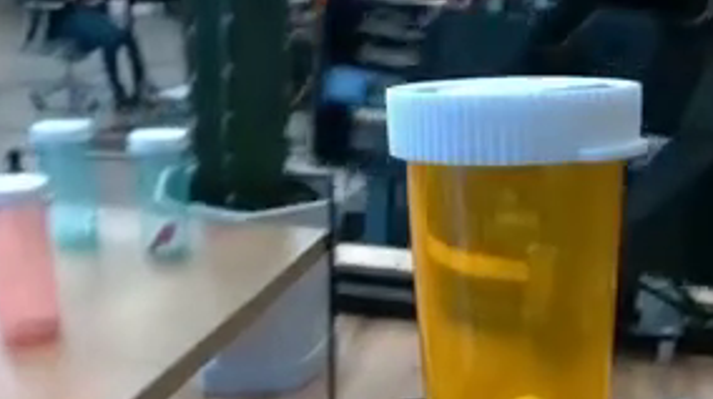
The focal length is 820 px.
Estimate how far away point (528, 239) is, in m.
0.081
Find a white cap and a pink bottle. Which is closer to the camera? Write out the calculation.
White cap: pixel (500, 119), depth ~ 7.7 cm
Pink bottle: pixel (8, 199), depth ~ 28.3 cm
Depths: 7.7 < 28.3
Answer: white cap
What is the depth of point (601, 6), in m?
0.230
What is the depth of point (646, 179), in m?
0.184
